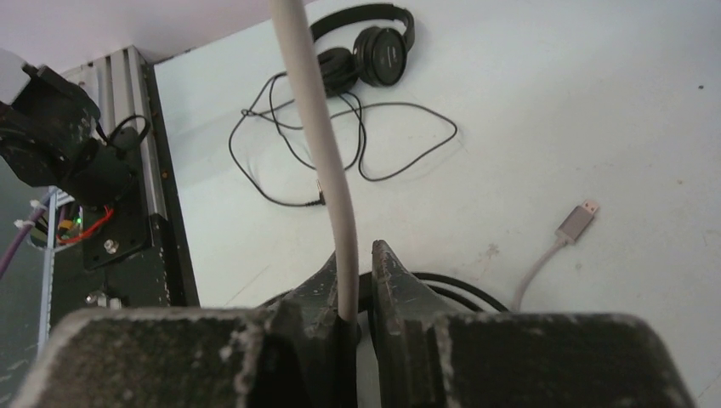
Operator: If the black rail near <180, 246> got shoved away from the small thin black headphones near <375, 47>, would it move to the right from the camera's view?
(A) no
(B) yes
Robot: A
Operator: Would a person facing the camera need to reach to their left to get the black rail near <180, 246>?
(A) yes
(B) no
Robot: B
